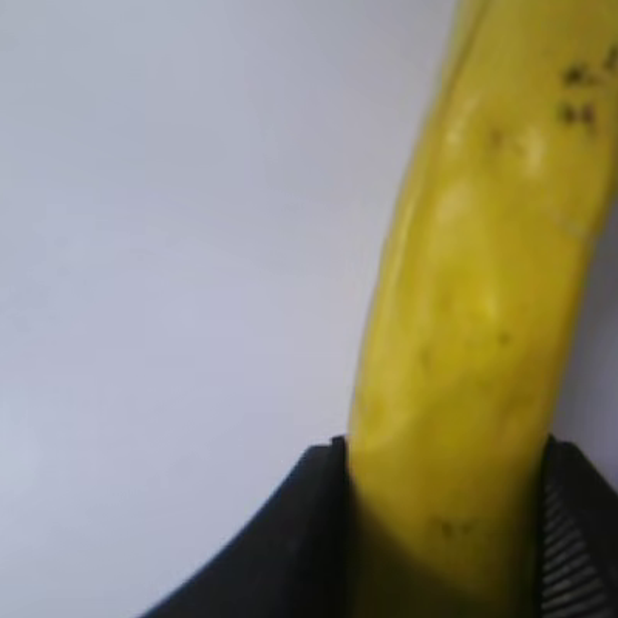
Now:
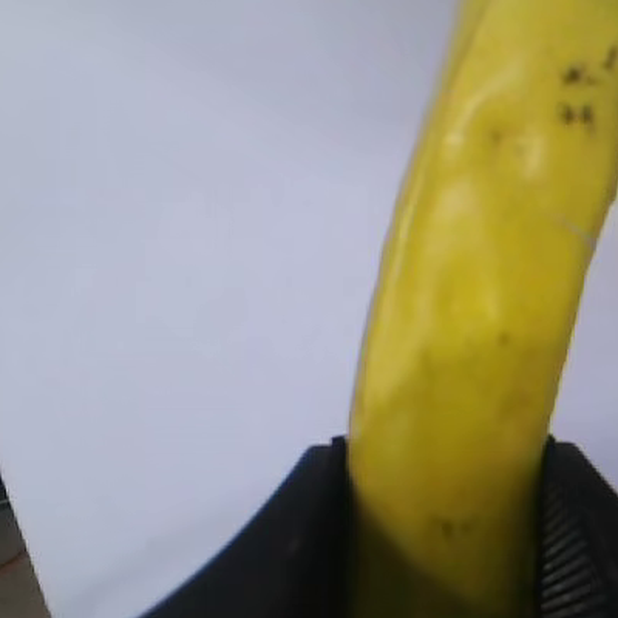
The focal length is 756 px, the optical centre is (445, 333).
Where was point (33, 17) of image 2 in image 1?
out of view
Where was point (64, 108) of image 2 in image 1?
out of view
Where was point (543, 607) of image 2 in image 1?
on the gripper
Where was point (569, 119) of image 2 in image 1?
moved
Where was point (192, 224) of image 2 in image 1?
[0, 367]
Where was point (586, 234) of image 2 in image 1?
moved
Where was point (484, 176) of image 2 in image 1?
moved
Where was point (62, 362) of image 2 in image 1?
out of view
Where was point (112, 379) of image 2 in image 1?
out of view
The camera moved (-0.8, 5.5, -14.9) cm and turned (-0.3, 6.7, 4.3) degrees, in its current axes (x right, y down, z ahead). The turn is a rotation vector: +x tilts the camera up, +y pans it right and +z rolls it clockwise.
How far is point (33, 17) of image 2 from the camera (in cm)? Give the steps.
Same point in image 1: out of view, so can't triangulate
Estimated depth: about 27.6 cm
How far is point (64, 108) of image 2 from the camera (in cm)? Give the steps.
Same point in image 1: out of view, so can't triangulate
Estimated depth: about 28.0 cm
